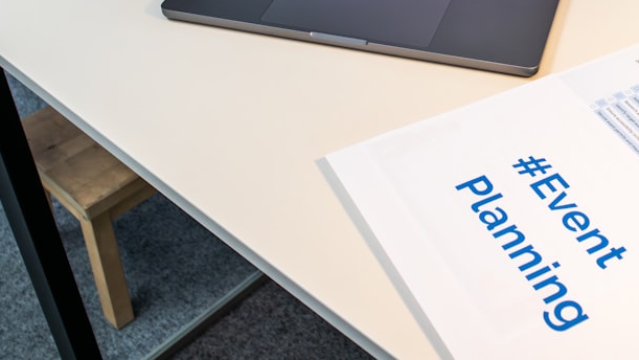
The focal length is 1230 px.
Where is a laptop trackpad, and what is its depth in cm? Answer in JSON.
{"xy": [361, 5], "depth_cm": 113.5}
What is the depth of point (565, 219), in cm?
95.2
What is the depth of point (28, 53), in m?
1.098
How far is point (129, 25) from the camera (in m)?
1.129
